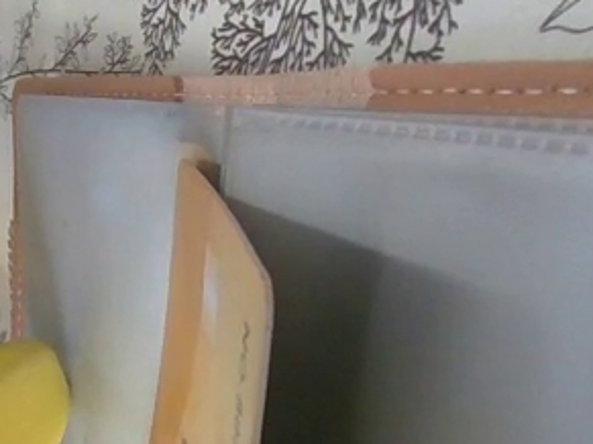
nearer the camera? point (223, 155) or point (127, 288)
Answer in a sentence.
Of point (223, 155) and point (127, 288), the lower depth value goes to point (223, 155).

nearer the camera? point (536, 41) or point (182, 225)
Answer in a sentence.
Of point (536, 41) and point (182, 225), the lower depth value goes to point (536, 41).

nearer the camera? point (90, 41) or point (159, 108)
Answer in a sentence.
Of point (90, 41) and point (159, 108), the lower depth value goes to point (159, 108).

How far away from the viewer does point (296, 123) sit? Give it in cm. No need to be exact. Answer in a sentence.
The range from the camera to point (296, 123) is 10 centimeters.

